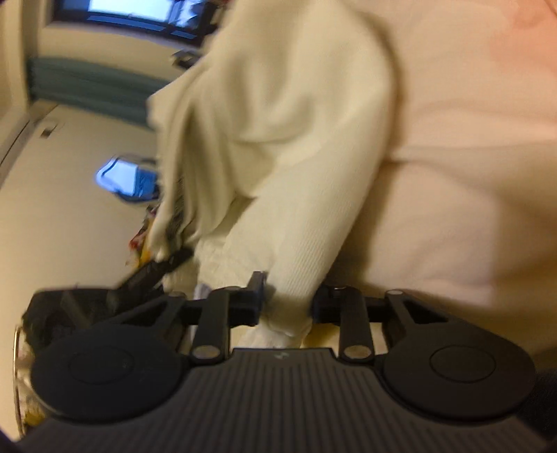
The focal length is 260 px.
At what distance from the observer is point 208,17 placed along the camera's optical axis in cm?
133.4

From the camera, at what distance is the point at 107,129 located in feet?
5.772

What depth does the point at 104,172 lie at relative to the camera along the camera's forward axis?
1620 millimetres

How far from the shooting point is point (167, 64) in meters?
1.554

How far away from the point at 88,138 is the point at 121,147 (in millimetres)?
337

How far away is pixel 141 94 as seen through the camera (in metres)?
1.630

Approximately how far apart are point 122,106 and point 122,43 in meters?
0.540

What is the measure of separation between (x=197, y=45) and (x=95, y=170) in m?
1.233

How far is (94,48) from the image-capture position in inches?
48.98

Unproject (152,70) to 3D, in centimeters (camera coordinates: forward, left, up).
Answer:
(156.1, 100.5, 114.5)

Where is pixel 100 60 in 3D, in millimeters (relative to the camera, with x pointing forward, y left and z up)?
(1346, 1424, 1241)

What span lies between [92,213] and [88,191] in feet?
0.608

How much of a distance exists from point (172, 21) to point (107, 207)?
145.9 centimetres

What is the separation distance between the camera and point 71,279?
1.245 meters

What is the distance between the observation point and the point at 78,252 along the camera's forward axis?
4.458 ft

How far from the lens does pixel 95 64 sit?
1.357 meters

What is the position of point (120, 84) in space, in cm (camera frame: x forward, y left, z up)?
(151.4, 126.0, 104.6)
